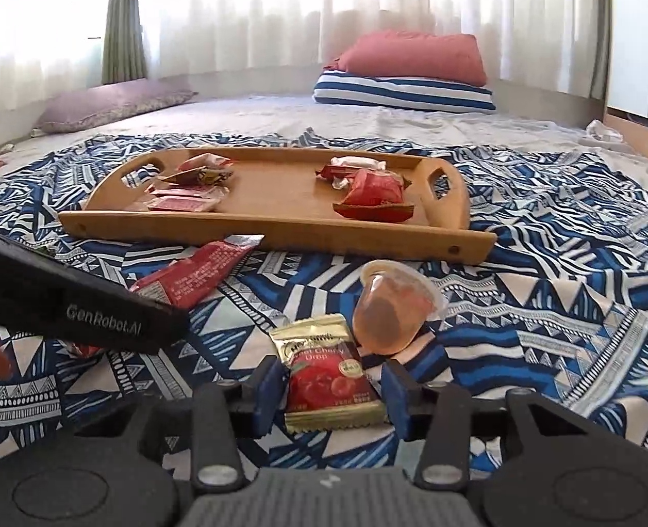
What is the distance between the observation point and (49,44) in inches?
44.07

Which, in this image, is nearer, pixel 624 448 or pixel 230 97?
pixel 624 448

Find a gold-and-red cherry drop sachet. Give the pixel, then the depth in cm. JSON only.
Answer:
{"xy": [331, 382], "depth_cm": 13.9}

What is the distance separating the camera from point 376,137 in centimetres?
67.9

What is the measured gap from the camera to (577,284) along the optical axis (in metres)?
0.22

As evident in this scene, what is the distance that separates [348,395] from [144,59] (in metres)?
2.01

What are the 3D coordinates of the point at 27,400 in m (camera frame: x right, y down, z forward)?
(-0.148, 0.066, 0.140)

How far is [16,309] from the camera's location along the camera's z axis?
0.08 metres

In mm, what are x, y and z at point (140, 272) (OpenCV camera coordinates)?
(-132, 6, 256)

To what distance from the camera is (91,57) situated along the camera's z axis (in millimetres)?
1384

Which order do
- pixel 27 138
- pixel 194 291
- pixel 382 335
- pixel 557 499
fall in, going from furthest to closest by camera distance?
pixel 27 138, pixel 194 291, pixel 382 335, pixel 557 499

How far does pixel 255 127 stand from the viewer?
0.82 meters

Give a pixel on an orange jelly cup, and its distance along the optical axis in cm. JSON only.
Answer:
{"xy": [396, 310], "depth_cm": 17.1}

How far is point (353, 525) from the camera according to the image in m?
0.04

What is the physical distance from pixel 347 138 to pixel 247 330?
1.913 ft

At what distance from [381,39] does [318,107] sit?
1.373 feet

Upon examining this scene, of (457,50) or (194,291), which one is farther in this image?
(457,50)

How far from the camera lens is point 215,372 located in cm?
17.3

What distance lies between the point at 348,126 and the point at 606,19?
145.0cm
